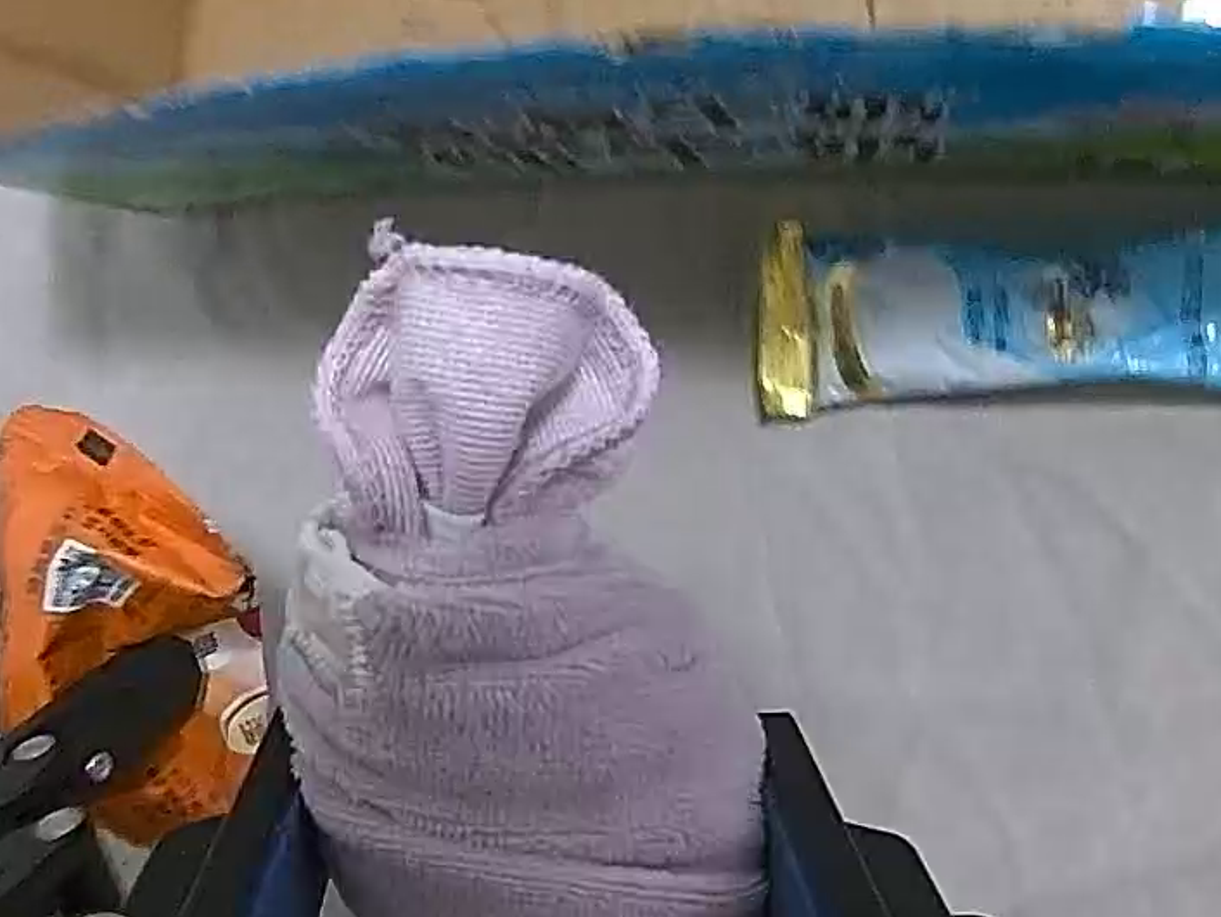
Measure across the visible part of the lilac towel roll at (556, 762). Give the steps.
True size ~ 4.5 cm
Edges: (321, 828), (749, 709)
Apparent size = sqrt((749 - 321)**2 + (828 - 709)**2) = 444 px
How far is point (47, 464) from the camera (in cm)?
18.2
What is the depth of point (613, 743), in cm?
9.8
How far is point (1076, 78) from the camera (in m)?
0.145
